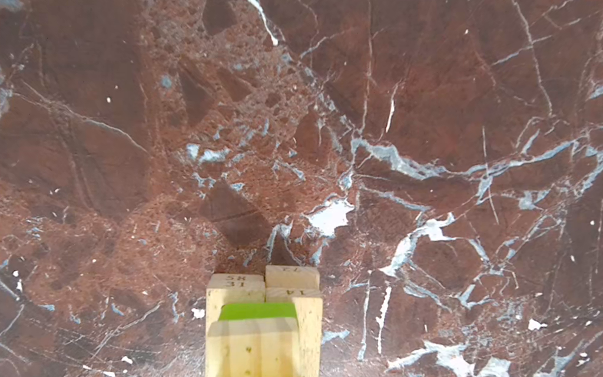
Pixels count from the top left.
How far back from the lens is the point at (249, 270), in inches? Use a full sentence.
The distance from the camera to the point at (249, 270) is 7.5 in.
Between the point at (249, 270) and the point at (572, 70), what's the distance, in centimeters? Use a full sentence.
The Euclidean distance from the point at (249, 270) to the point at (572, 70) measures 17.8 cm.
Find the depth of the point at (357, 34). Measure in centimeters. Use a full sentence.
From where the picture was taken, the point at (357, 34) is about 19.3 cm away.
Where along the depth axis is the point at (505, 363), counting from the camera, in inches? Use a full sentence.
Measured from the camera, the point at (505, 363) is 8.0 in away.
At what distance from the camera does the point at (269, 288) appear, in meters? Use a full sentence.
The depth of the point at (269, 288) is 0.171 m.
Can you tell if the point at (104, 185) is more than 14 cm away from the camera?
Yes.
